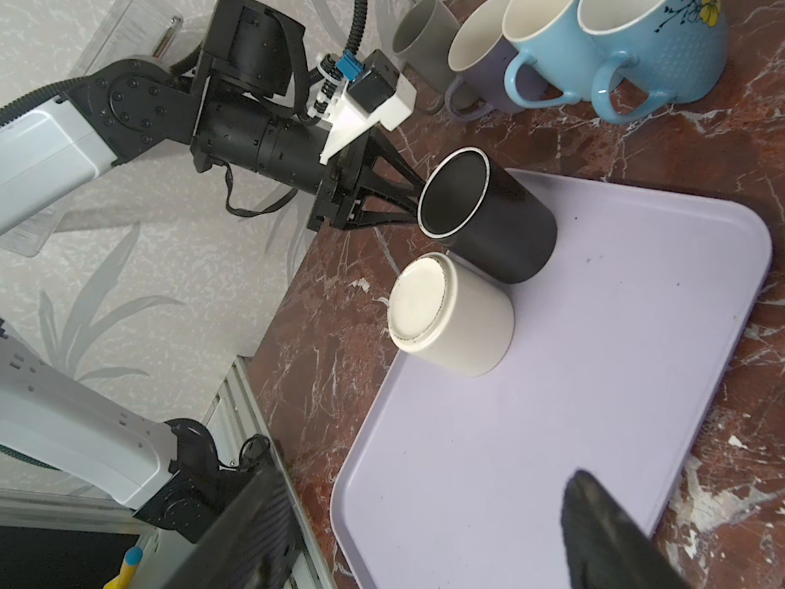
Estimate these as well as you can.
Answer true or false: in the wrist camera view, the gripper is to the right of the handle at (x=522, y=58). False
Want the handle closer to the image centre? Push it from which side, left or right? Right
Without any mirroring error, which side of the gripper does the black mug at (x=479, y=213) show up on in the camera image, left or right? Right
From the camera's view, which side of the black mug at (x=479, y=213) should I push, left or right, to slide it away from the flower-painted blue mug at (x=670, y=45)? Right
